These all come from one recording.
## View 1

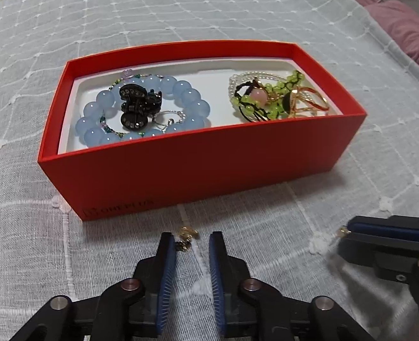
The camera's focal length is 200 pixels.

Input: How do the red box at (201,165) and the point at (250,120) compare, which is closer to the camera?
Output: the red box at (201,165)
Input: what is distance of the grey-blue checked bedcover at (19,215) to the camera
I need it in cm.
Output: around 11 cm
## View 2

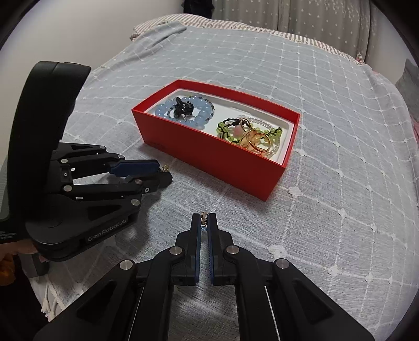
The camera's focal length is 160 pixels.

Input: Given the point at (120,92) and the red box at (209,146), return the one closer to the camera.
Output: the red box at (209,146)
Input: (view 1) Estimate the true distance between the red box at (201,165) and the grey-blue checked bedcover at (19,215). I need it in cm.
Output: around 12 cm
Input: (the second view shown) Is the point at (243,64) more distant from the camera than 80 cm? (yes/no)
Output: no
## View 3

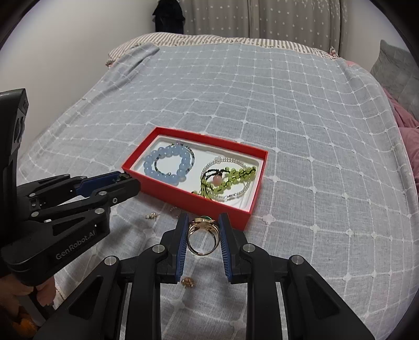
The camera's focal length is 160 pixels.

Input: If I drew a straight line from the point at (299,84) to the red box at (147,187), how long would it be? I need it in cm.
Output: around 62 cm
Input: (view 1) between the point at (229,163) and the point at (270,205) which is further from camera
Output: the point at (270,205)
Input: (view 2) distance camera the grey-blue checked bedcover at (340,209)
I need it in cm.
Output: around 14 cm
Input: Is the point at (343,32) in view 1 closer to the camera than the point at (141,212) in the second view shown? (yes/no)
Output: no
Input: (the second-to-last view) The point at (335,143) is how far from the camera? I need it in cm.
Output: around 21 cm
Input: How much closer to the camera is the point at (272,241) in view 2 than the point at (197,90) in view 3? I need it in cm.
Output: 34 cm
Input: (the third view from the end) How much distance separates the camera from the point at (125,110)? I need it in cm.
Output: around 12 cm
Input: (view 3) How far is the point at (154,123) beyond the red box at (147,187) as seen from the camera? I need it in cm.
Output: around 14 cm
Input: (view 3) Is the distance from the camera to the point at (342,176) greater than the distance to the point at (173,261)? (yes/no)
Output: yes
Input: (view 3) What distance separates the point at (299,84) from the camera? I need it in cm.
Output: around 45 cm
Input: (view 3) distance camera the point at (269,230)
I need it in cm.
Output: around 19 cm
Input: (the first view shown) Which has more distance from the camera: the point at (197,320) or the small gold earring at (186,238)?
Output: the small gold earring at (186,238)
